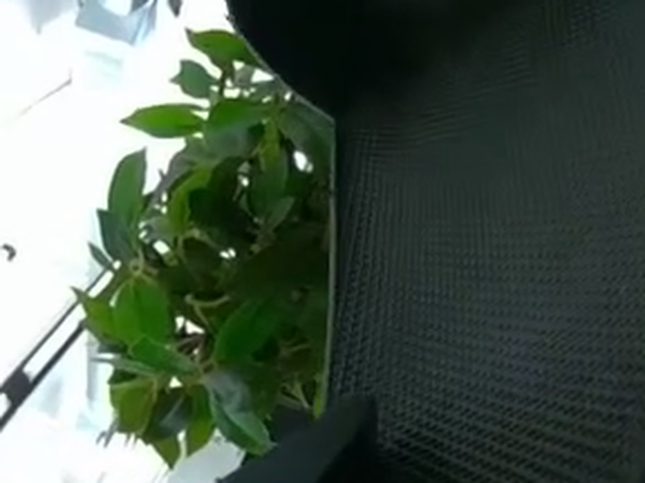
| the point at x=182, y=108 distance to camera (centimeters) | 35.0 |
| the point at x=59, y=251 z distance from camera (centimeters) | 423.2 |
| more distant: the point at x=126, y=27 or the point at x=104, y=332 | point at x=126, y=27 |
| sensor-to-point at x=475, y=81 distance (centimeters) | 11.8 |
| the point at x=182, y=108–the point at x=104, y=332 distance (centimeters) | 11.3 |
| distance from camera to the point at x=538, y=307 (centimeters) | 8.6 |
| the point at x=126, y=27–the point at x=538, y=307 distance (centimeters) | 417.0 |
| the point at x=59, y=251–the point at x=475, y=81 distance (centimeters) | 434.7 |
